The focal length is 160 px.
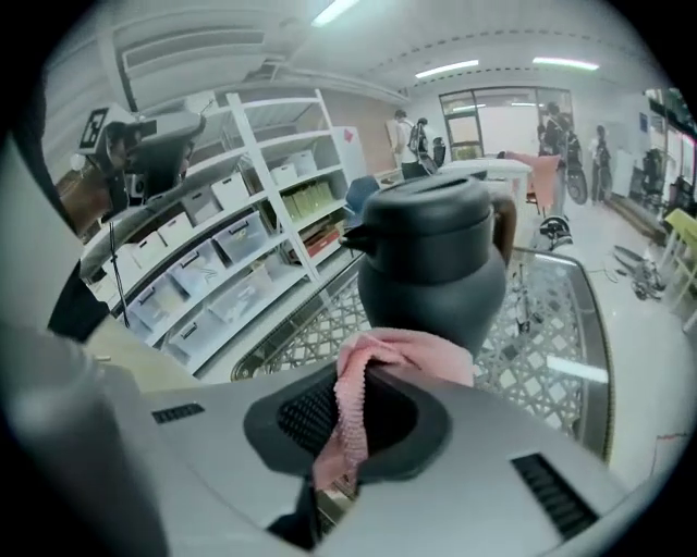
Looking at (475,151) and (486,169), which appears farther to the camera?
(475,151)

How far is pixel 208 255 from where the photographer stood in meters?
1.028

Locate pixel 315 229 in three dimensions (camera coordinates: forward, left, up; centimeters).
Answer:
(221.3, 52.3, 70.1)

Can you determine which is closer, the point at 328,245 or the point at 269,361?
the point at 269,361

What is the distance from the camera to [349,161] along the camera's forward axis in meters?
1.805

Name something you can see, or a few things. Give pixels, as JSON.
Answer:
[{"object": "side handle", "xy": [504, 225]}, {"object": "bunched pink terry cloth", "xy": [350, 404]}]

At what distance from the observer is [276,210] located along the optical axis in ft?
4.346

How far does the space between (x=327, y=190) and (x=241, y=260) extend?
135.2 centimetres

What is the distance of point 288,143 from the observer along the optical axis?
4.225 ft

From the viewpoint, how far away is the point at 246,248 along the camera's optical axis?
1224 mm

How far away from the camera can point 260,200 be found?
1.576m

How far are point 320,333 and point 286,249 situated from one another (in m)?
1.917

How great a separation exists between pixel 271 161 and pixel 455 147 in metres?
4.792

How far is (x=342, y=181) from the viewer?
1883 mm

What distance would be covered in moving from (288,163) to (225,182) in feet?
2.228

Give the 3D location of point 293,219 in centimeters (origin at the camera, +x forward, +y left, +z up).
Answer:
(174.3, 67.1, 68.0)

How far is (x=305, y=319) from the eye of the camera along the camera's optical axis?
0.367 metres

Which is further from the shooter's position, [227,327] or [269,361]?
[227,327]
